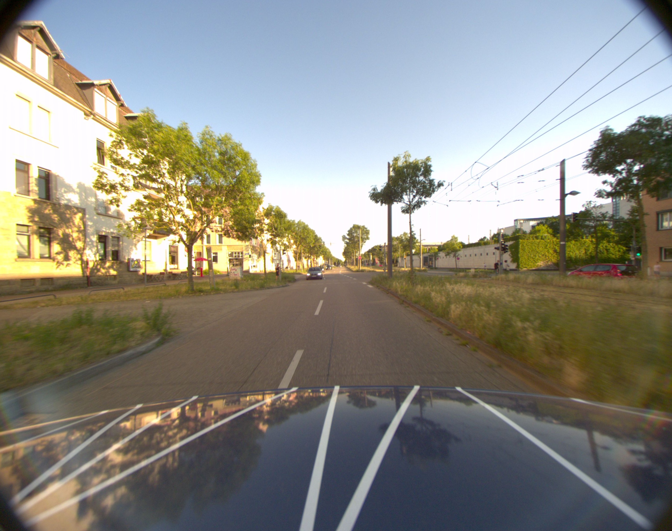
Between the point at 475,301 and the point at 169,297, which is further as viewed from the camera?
the point at 169,297

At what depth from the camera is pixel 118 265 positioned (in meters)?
18.0

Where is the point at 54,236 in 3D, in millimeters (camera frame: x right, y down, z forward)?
(-16608, -1845, 13853)

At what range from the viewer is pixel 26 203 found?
1260 cm

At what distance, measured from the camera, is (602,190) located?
12191 millimetres

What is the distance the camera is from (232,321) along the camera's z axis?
7.46 m

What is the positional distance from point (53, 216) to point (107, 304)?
8757 millimetres

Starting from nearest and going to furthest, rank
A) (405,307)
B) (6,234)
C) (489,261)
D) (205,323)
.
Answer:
(205,323) < (405,307) < (6,234) < (489,261)

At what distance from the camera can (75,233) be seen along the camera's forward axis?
1488 cm

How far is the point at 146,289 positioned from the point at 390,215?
16542 mm

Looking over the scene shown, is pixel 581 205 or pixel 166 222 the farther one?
pixel 581 205

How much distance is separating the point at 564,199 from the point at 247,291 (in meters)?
21.8

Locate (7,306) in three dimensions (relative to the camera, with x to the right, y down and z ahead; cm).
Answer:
(-1362, 157, 975)

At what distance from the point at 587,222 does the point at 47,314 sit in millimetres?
38945

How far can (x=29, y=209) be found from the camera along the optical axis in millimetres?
12752

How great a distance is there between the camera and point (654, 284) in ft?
32.7

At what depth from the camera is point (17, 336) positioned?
17.5 ft

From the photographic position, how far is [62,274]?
1419 centimetres

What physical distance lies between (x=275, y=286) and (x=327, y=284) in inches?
186

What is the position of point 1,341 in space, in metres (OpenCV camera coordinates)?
(-7.38, 1.60, 5.18)

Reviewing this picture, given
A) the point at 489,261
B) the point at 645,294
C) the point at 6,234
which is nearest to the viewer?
the point at 645,294

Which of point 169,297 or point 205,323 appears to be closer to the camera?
point 205,323

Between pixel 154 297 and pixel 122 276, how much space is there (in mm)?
9562
